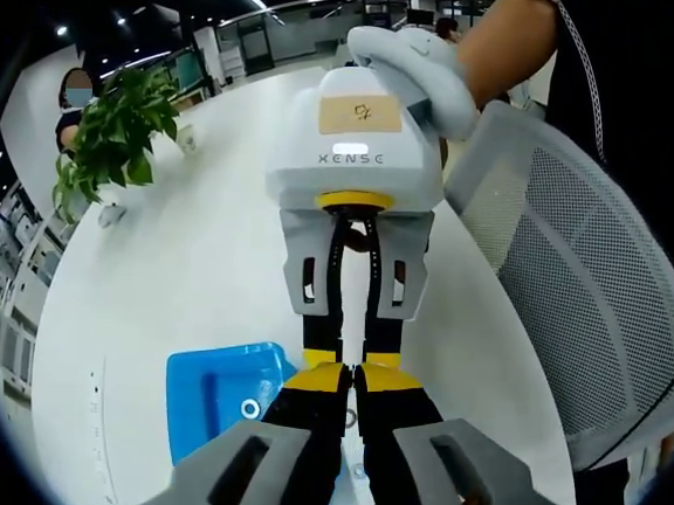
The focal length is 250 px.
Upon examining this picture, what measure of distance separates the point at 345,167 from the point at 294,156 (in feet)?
0.05

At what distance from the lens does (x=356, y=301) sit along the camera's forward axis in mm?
250

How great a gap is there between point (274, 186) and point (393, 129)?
1.66 inches

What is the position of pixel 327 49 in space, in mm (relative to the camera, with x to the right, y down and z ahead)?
(-306, -4709, 4308)

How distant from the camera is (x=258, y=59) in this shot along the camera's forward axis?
4.26m

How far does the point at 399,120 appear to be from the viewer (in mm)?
66

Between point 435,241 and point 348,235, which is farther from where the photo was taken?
point 435,241

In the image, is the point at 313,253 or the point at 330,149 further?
the point at 313,253

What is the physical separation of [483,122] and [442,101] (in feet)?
0.85

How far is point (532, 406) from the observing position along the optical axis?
0.465ft

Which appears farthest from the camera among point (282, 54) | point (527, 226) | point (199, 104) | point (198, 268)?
point (282, 54)

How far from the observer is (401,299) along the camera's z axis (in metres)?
0.14

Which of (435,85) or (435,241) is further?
(435,241)

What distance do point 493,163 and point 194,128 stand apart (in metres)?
1.03

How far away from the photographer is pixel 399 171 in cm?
6.7

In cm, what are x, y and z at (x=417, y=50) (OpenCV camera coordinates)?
(2.7, -7.1, 6.1)

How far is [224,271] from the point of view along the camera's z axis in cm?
29.9

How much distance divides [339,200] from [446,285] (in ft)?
0.68

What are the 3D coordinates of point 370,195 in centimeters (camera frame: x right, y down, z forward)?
(1.0, -1.8, 7.6)

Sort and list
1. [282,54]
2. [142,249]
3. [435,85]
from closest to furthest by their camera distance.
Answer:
[435,85]
[142,249]
[282,54]

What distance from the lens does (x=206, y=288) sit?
28.7 centimetres

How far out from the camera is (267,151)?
1.609 ft

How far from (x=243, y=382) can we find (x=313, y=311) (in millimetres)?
137
